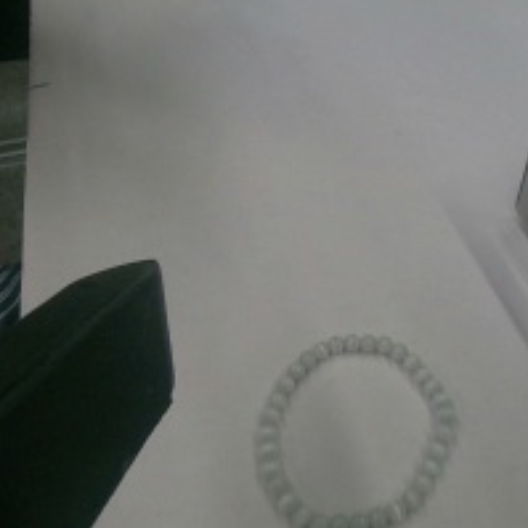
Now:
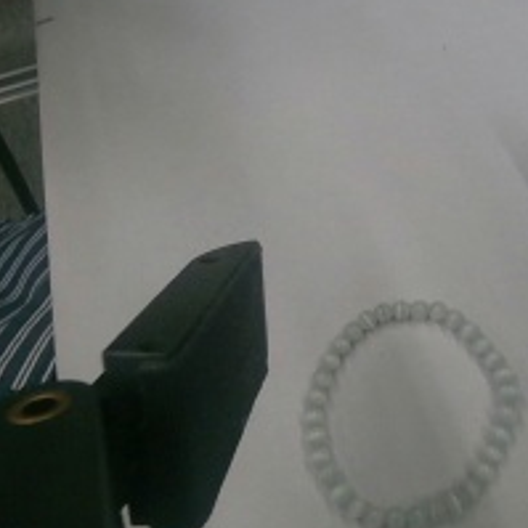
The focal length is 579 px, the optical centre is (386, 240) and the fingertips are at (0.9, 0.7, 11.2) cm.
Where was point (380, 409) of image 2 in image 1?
[329, 428]
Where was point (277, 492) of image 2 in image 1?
[227, 501]
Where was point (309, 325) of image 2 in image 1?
[267, 352]
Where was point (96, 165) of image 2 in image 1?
[76, 211]
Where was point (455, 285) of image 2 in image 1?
[400, 323]
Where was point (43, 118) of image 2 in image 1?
[28, 170]
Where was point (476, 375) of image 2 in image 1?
[416, 400]
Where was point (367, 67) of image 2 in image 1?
[329, 143]
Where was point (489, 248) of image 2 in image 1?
[431, 294]
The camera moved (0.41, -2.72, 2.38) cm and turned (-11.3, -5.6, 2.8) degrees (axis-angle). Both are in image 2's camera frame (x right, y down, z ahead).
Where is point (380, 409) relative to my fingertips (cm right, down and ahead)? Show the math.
In image 1: (329, 428)
Lens distortion: small
Without the rotation = (329, 428) rotated by (11.3, 5.6, -2.8) degrees = (393, 308)
Disparity in y = 308 - 409 = -101 px
Pixels from centre = 308 - 240 = 68 px
Depth = (focal length * move down - pixels from centre * move ahead) / disparity = (579 * (-2.72) - 68 * 2.38) / (-101) = (-1574.88 - 161.84) / (-101) = -1736.72 / (-101) = 17.2 cm
Right of the camera = (x - centre x) * depth / focal length = (380 - 386) * 17.2 / 579 = -0.2 cm
Down from the camera = (y - centre y) * depth / focal length = (409 - 240) * 17.2 / 579 = 5.0 cm
Offset = (right, down, depth) - fingertips = (-0.2, 5.0, 17.2) - (0.9, 0.7, 11.2) = (-1.1, 4.3, 6.0) cm
Would the fingertips close on that exact spot? no
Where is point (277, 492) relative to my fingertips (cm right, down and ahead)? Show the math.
In image 1: (227, 501)
Lens distortion: small
Without the rotation = (227, 501) rotated by (11.3, 5.6, -2.8) degrees = (304, 375)
Disparity in y = 375 - 492 = -117 px
Pixels from centre = 375 - 240 = 135 px
Depth = (focal length * move down - pixels from centre * move ahead) / disparity = (579 * (-2.72) - 135 * 2.38) / (-117) = (-1574.88 - 321.3) / (-117) = -1896.18 / (-117) = 16.2 cm
Right of the camera = (x - centre x) * depth / focal length = (277 - 386) * 16.2 / 579 = -3.0 cm
Down from the camera = (y - centre y) * depth / focal length = (492 - 240) * 16.2 / 579 = 7.1 cm
Offset = (right, down, depth) - fingertips = (-3.0, 7.1, 16.2) - (0.9, 0.7, 11.2) = (-3.9, 6.4, 5.0) cm
Would the fingertips close on that exact spot? no
